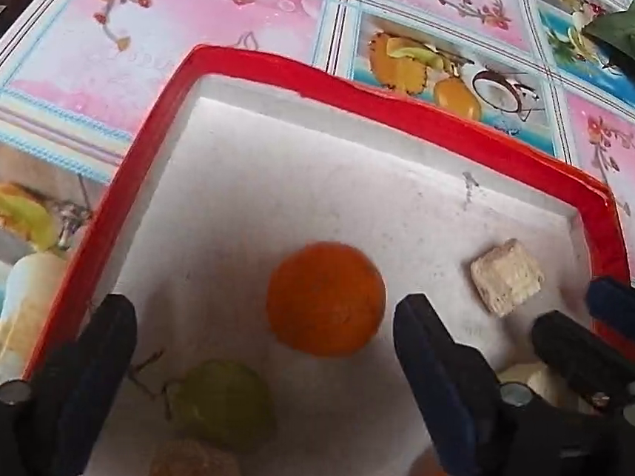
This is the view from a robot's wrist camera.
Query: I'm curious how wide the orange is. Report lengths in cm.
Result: 3.6
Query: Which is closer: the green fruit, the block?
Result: green fruit
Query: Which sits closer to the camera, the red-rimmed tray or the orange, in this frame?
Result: orange
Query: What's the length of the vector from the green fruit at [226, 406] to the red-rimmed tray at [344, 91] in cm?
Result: 11.7
